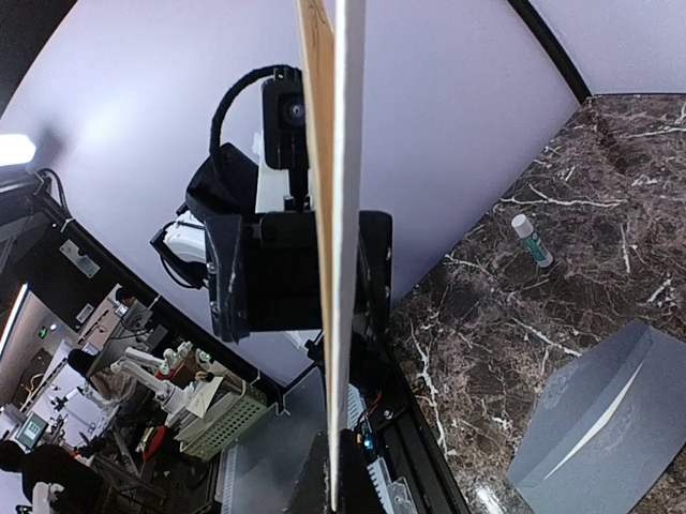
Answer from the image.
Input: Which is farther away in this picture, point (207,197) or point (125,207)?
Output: Point (125,207).
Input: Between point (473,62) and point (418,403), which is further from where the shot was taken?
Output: Point (473,62).
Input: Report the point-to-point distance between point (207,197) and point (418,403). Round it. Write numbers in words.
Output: Forty centimetres.
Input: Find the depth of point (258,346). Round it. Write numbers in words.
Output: Seventy-nine centimetres.
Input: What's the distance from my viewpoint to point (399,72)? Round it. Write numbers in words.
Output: Sixty-four centimetres.
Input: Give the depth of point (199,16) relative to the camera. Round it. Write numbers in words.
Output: Fifty-six centimetres.
